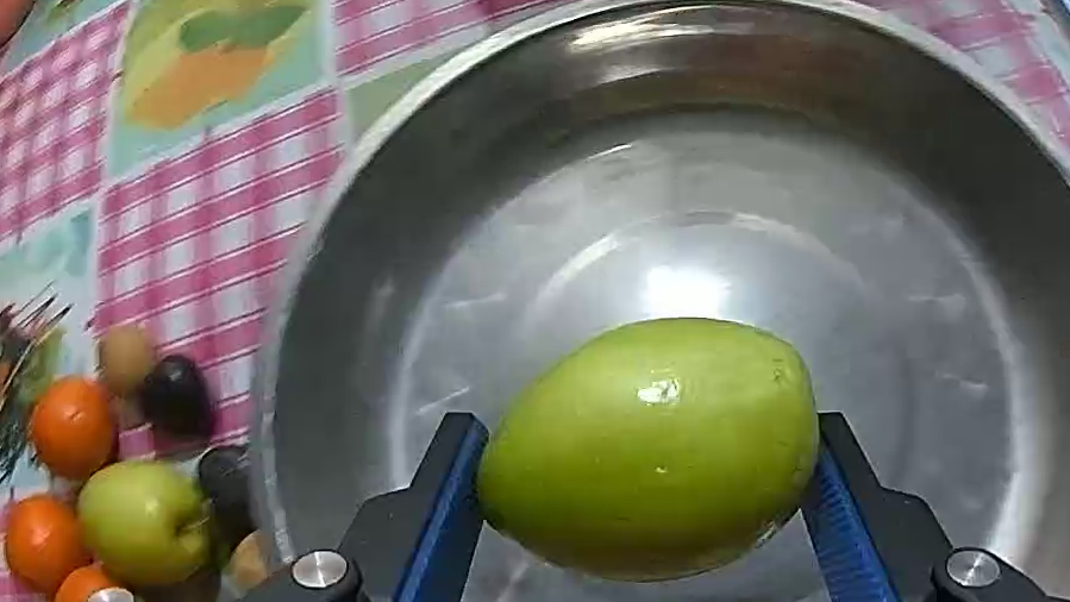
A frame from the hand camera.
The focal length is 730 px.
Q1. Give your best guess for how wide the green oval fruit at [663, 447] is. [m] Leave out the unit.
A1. 0.047

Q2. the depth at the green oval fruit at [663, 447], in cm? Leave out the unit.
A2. 9.0

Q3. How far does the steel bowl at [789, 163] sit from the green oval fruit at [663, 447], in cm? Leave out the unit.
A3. 14.5

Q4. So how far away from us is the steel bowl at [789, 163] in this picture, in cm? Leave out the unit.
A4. 21.9

